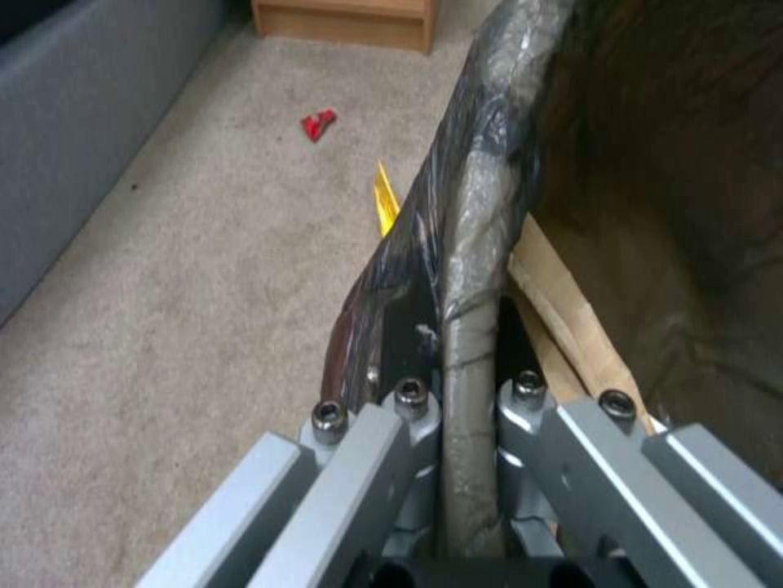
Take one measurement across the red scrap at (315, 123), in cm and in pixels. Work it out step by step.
Actual size: about 6.3 cm
Edges: (306, 133), (329, 109)
Apparent size = sqrt((329 - 306)^2 + (133 - 109)^2) = 33 px
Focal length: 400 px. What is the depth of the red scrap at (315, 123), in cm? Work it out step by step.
Depth = focal length * actual size / apparent size = 400 * 6.3 / 33 = 76.4 cm
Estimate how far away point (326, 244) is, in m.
0.576
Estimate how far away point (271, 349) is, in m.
0.487
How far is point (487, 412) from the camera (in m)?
0.092
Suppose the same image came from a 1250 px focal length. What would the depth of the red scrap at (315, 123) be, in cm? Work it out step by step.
Depth = focal length * actual size / apparent size = 1250 * 6.3 / 33 = 238.6 cm
